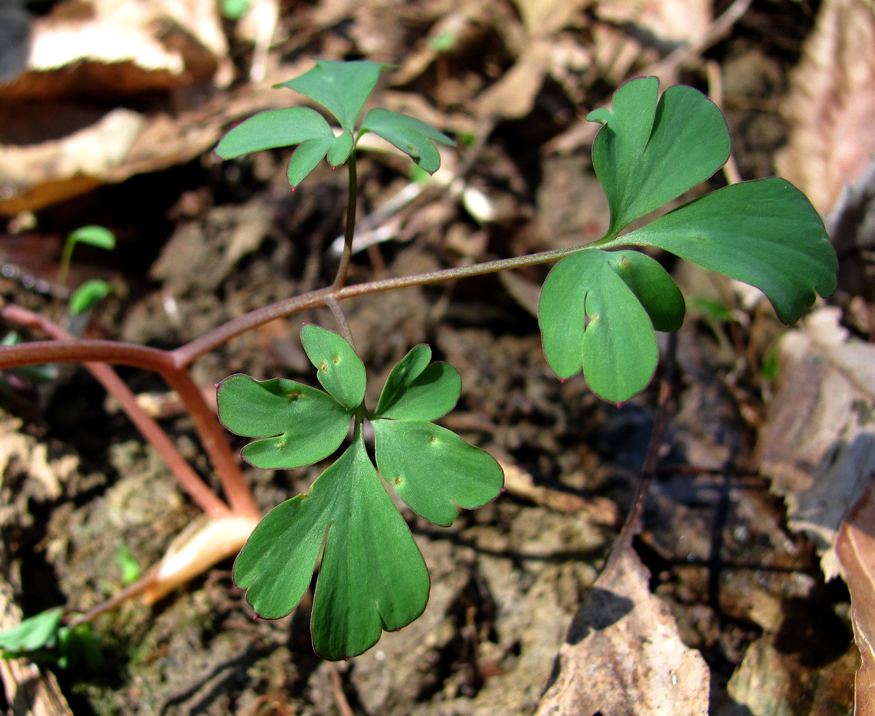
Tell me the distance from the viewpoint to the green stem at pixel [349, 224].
about 11.0 cm
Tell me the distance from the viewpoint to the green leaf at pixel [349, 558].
about 9.7 cm
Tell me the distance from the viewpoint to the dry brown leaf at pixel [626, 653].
about 11.4 cm
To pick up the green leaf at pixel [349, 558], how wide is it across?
about 2.1 cm
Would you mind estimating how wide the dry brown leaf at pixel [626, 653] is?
about 2.1 cm
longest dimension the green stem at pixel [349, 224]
about 1.9 cm
